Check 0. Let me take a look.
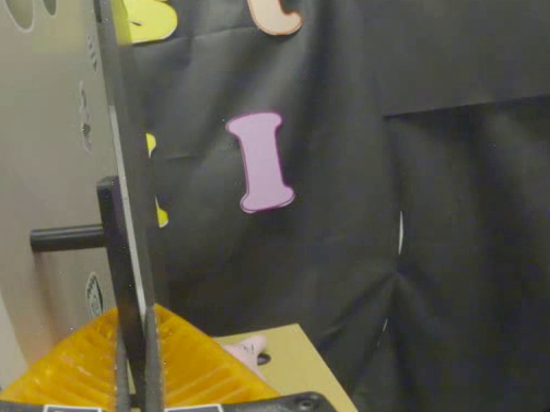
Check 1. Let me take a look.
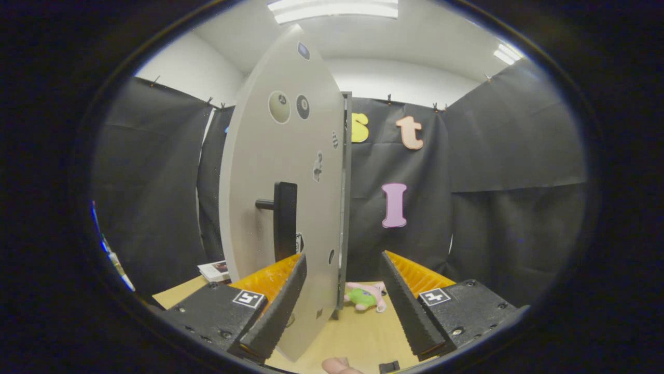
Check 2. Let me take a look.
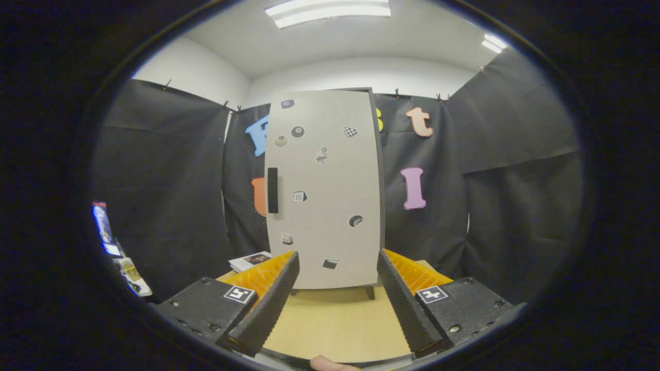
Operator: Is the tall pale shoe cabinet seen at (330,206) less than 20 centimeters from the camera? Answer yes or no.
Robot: no
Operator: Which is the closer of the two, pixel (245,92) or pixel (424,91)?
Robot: pixel (424,91)
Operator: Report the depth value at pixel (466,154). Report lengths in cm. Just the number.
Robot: 81.6
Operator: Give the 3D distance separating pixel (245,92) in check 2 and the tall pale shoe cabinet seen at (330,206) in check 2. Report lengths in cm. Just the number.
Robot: 203.5
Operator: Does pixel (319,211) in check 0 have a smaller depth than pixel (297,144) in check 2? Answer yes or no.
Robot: no
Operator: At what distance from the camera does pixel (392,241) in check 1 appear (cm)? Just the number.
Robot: 95.4
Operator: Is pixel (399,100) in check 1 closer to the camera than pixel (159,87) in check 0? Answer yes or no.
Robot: no
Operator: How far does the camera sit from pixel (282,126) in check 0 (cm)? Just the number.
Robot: 98.9
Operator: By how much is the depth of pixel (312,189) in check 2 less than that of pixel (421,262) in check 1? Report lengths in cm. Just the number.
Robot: 41.5
